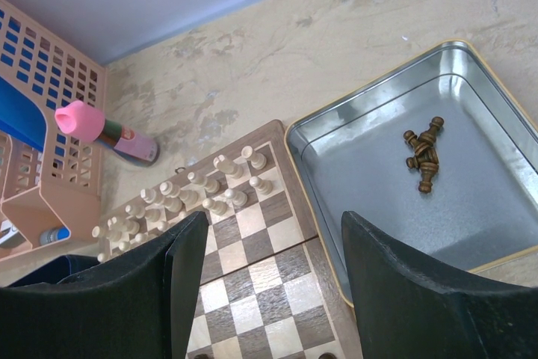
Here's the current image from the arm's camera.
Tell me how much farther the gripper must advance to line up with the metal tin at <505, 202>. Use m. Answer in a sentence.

In the gripper's forward direction, the gap from the tips to the metal tin at <505, 202> measures 0.075 m.

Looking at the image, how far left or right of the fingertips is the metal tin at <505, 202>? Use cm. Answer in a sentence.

The off-center distance of the metal tin at <505, 202> from the gripper centerline is 19.3 cm right.

